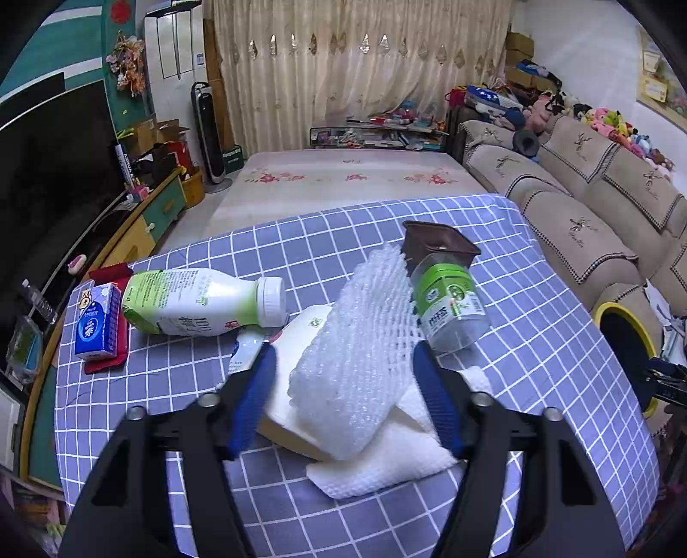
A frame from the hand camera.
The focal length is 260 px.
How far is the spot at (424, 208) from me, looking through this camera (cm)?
around 30.9 cm
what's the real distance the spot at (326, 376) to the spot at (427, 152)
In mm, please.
around 2432 mm
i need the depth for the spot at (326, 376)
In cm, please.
around 9.7 cm
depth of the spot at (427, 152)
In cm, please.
around 206.9 cm
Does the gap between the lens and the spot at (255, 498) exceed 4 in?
yes
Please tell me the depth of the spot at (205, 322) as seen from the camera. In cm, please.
around 18.1 cm
